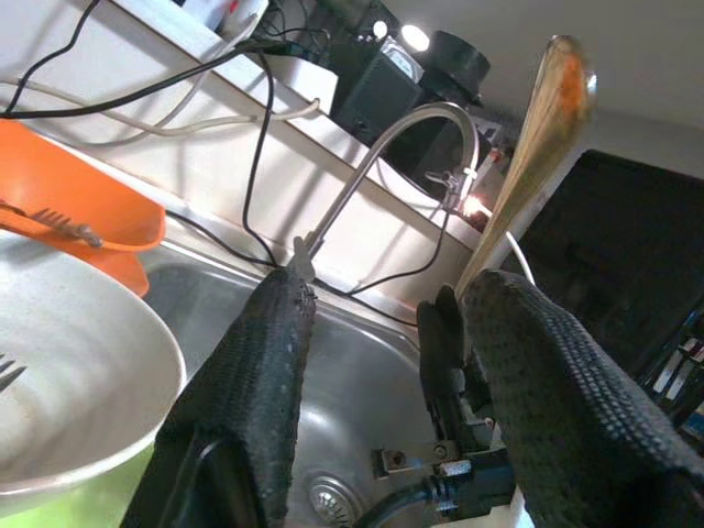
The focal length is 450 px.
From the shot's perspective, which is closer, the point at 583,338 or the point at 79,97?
the point at 583,338

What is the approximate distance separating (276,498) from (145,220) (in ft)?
1.364

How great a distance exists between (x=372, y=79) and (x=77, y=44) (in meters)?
0.433

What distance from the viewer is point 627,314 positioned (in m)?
0.627

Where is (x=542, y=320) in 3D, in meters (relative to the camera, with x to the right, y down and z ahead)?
(0.032, 0.009, 0.077)

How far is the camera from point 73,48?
0.470m

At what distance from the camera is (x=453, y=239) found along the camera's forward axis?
0.880 meters

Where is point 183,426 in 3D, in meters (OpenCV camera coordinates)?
(-0.024, 0.022, 0.061)

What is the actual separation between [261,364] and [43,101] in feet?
1.798

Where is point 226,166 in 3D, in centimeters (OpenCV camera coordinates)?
(-18.2, -14.0, 62.0)

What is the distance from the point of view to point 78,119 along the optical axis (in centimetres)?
50.9

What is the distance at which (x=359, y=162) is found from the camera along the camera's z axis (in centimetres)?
67.6

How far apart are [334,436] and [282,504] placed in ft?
2.320

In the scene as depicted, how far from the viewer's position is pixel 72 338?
0.793ft

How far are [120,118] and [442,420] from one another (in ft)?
1.548

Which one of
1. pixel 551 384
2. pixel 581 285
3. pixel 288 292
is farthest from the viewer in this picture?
pixel 581 285

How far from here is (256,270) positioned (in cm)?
65.8

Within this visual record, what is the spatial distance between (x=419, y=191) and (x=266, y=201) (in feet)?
0.841

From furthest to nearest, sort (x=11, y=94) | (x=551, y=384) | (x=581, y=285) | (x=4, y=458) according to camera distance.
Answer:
(x=581, y=285) > (x=11, y=94) > (x=4, y=458) > (x=551, y=384)

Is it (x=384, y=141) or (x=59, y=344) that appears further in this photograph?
(x=384, y=141)

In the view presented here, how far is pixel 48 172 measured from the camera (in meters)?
0.408

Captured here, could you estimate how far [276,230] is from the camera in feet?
2.310

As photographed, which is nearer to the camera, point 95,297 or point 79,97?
point 95,297
